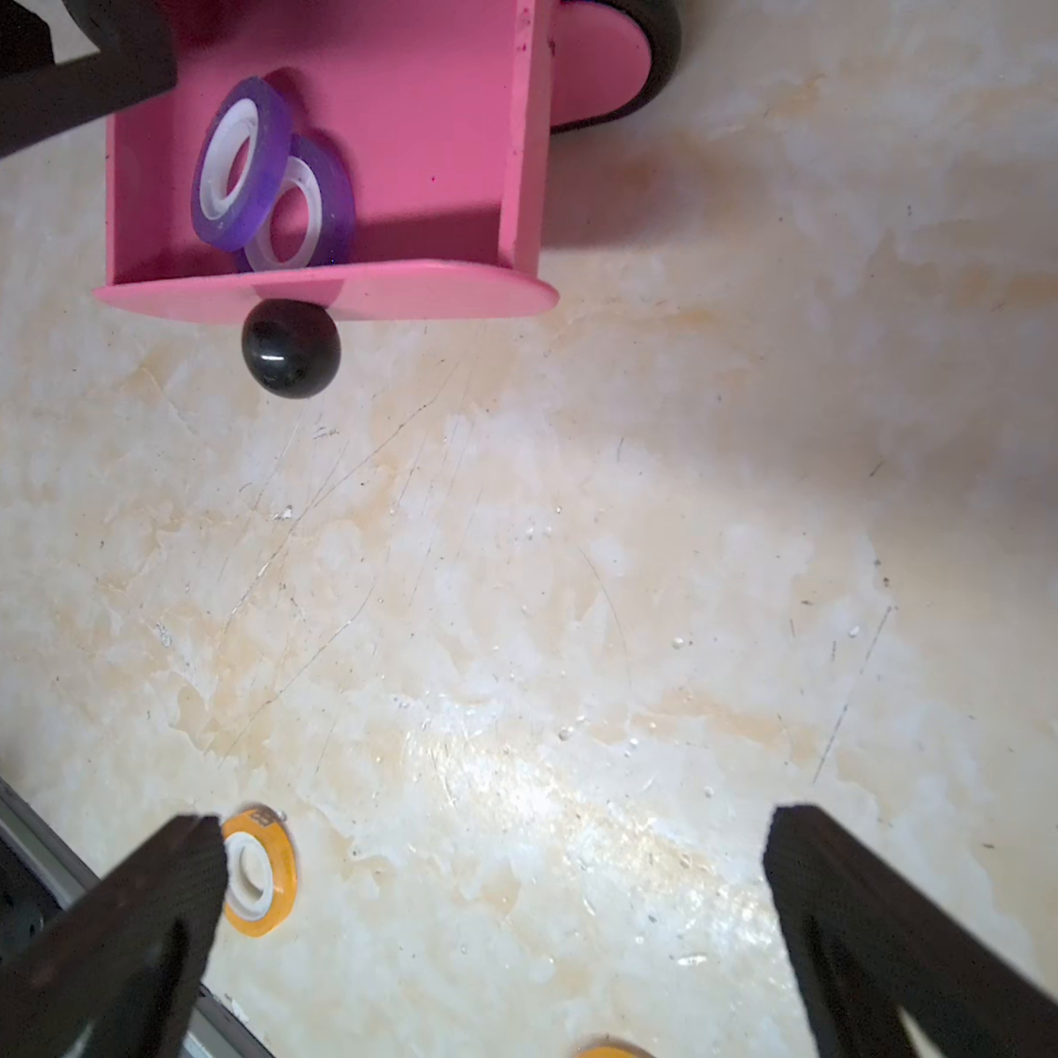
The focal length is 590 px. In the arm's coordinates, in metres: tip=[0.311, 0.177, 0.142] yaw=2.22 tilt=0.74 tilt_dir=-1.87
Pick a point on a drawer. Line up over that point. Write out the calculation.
Drawer: pixel (441, 139)
Going straight down, the gripper lands at: (664, 716)
Error right in the image ≈ -0.046 m
Error up in the image ≈ 0.171 m
Image right, in the arm's axes = (cos(yaw), sin(yaw)) = (cos(2.22), sin(2.22)) = (-0.605, 0.797)
Image up, in the arm's axes = (-sin(yaw), cos(yaw)) = (-0.797, -0.605)
Move = error right * image right + error up * image up = -0.046 * (-0.605, 0.797) + 0.171 * (-0.797, -0.605) = (-0.108, -0.140) m
Goal = tip + move = (0.311, 0.177) + (-0.108, -0.140) = (0.203, 0.037) m
Length of the move = sqrt((-0.108)^2 + (-0.140)^2) = 0.177 m
Lined up to begin with (within 0.02 m)? 0.177 >= 0.02, so no
